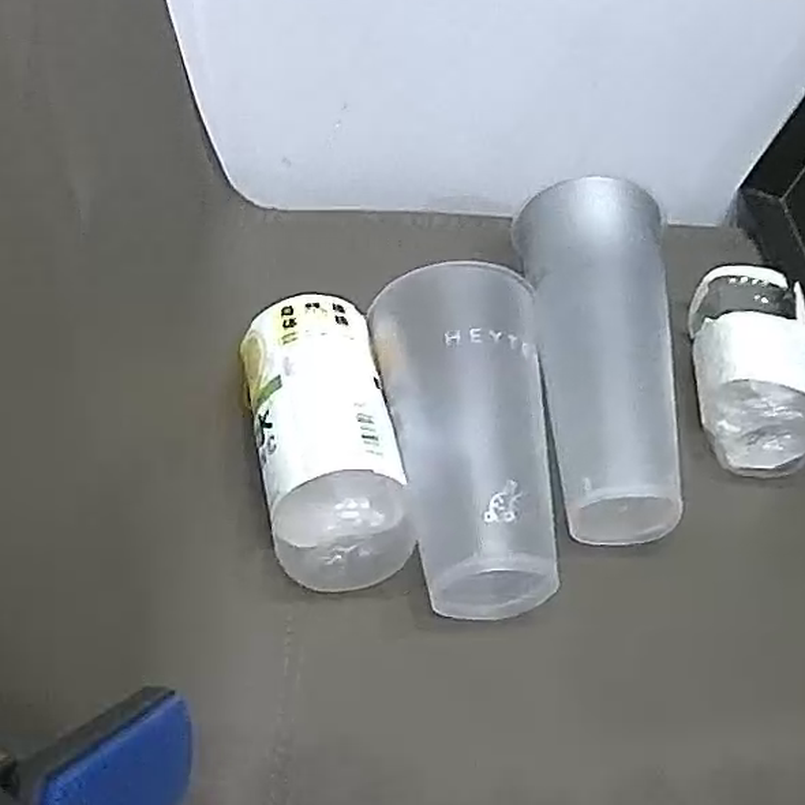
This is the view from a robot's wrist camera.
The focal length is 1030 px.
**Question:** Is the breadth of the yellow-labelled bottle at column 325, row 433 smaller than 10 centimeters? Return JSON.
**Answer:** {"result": true}

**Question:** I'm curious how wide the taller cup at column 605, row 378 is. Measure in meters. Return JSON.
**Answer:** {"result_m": 0.066}

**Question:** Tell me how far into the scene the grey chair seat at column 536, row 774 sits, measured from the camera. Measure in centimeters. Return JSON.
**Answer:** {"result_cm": 41.4}

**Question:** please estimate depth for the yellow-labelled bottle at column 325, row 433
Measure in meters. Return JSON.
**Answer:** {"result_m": 0.434}

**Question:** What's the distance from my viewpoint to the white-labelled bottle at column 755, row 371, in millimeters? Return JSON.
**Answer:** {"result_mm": 522}

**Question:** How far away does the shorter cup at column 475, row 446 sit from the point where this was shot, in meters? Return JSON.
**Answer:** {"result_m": 0.453}

